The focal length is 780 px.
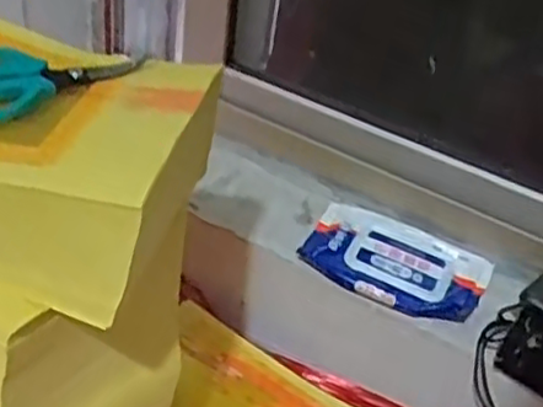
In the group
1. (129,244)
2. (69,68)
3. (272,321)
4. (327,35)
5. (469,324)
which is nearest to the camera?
(129,244)

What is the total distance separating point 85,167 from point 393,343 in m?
0.38

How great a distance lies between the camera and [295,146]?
0.82 m

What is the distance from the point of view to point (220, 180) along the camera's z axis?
818 mm

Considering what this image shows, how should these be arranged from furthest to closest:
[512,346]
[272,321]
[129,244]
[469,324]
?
[272,321]
[469,324]
[512,346]
[129,244]

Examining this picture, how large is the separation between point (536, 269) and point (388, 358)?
0.16m

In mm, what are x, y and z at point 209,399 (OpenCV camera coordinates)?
(-60, 189, 745)

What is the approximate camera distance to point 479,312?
725 mm

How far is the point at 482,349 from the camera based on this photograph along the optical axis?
2.232 ft

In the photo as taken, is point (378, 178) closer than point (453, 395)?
No

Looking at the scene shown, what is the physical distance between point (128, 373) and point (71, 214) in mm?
180

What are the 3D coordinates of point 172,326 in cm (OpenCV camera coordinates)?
(-7.5, 9.3, 58.5)

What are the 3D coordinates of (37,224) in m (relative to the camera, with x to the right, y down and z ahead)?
(-0.132, 0.012, 0.434)

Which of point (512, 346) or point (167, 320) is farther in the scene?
point (512, 346)

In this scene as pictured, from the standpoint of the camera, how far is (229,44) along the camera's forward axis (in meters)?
0.88

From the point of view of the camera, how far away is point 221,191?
0.81 metres

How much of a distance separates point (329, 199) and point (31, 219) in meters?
0.44

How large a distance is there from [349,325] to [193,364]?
162 mm

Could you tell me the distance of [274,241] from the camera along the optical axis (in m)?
0.77

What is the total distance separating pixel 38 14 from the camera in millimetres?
835

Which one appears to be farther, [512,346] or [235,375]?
[235,375]

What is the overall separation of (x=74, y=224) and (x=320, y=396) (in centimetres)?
41.4

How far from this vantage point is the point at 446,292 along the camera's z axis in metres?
0.72
